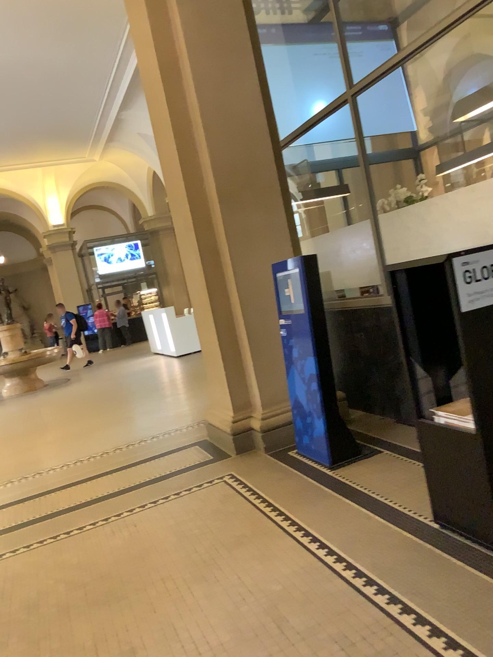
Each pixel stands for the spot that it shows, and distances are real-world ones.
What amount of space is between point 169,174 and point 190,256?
0.68 meters

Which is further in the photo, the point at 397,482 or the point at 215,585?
the point at 397,482

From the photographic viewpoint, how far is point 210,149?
4.17 metres

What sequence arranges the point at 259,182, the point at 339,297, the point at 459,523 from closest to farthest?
the point at 459,523 < the point at 259,182 < the point at 339,297

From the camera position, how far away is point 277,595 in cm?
226

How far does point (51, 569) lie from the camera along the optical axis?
9.69ft

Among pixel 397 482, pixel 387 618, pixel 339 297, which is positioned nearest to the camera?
pixel 387 618

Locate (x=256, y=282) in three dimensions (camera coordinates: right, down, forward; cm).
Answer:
(7, -35, 430)

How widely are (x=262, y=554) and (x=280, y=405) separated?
5.47 ft

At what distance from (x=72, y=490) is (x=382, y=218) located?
10.4 ft

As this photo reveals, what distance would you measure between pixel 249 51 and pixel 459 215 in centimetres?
217

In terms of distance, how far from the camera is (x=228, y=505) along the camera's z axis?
129 inches

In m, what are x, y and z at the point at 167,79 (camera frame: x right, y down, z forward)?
(-0.63, -1.95, 4.28)

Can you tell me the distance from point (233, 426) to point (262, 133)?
2.35 metres

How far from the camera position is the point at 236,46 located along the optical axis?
420 cm

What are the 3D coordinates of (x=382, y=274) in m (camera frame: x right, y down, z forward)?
(1.01, -0.39, 4.07)

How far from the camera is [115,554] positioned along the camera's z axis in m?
2.95

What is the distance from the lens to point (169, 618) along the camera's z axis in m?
2.26

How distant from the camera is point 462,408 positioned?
2297mm

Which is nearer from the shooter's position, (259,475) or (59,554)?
(59,554)

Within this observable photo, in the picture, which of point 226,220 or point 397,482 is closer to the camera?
point 397,482

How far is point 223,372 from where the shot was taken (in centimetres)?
442

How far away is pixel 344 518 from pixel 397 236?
2.04m
